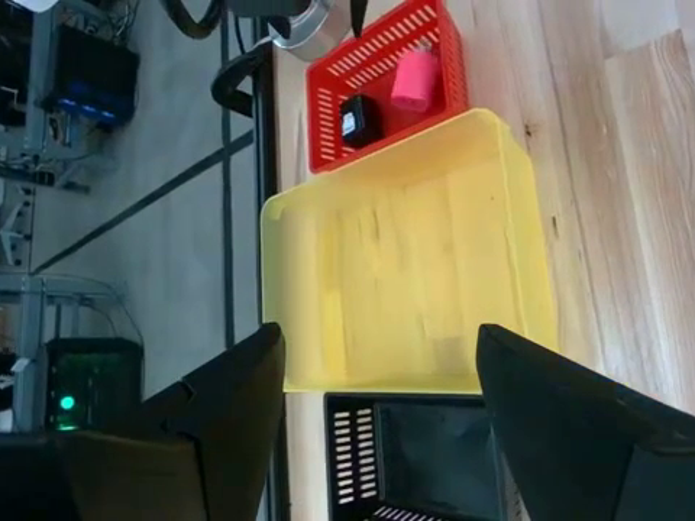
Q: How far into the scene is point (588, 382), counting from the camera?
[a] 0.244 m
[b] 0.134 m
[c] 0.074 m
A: c
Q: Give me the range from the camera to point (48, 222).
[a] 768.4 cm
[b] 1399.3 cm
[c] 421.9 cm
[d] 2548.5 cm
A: c
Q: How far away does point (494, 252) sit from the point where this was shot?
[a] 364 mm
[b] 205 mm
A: a
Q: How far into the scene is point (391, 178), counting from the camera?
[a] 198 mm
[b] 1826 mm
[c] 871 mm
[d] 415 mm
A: d
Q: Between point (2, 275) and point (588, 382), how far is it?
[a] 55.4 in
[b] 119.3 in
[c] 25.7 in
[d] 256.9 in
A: b
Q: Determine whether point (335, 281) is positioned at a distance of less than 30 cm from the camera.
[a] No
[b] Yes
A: a
